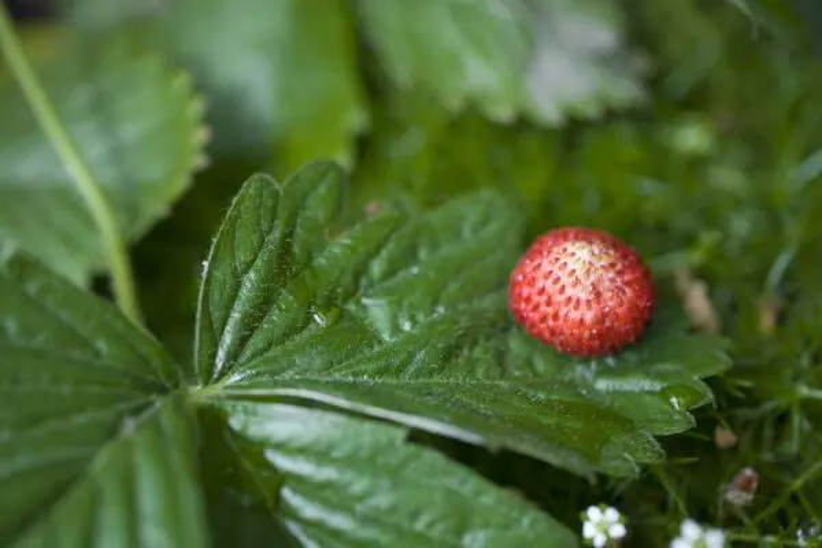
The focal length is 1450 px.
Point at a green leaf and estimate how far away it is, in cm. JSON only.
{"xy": [426, 330], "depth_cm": 11.5}
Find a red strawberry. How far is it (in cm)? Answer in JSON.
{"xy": [582, 292], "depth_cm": 11.3}
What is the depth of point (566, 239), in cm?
11.6
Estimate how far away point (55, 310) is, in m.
0.108
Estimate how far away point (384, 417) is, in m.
0.104
